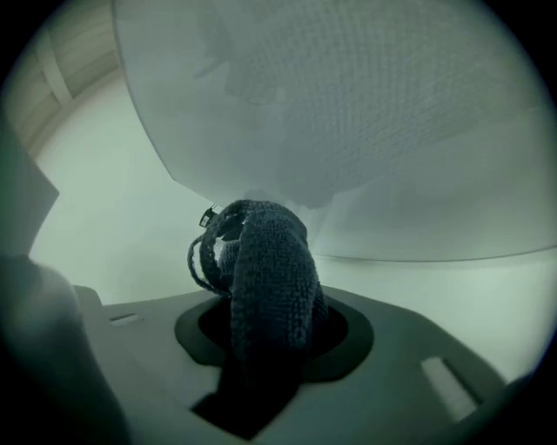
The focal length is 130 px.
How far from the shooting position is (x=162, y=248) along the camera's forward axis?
0.40 metres

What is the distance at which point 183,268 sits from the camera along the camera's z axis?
0.42 meters

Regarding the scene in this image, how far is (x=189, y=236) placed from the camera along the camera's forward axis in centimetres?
45.5

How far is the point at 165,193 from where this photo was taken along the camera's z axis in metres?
0.45

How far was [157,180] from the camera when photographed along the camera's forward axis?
17.32 inches

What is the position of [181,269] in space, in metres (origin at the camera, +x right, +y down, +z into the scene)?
(-0.361, 0.189, 0.415)

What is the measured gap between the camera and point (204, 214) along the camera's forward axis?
1.444 ft

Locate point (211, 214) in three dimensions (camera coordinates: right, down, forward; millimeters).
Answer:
(-240, -20, 448)

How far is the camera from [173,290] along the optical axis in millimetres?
383

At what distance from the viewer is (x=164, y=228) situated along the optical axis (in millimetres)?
422

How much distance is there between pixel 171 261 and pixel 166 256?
0.088 feet

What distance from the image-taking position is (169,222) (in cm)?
43.3

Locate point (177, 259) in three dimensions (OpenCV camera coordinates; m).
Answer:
(-0.379, 0.150, 0.417)

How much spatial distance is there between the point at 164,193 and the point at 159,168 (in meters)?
0.14
